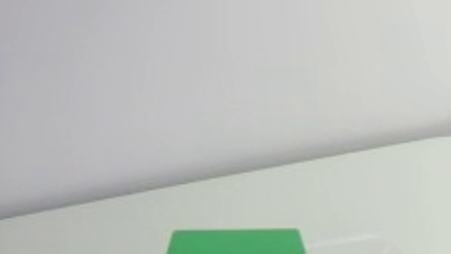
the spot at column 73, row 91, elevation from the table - 159 millimeters.
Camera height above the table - 414 millimeters.
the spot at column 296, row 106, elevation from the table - 87 millimeters.
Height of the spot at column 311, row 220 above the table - 0 millimeters.
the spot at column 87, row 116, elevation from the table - 122 millimeters.
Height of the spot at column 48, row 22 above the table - 245 millimeters.
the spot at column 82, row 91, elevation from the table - 157 millimeters.
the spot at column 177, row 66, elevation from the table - 169 millimeters.
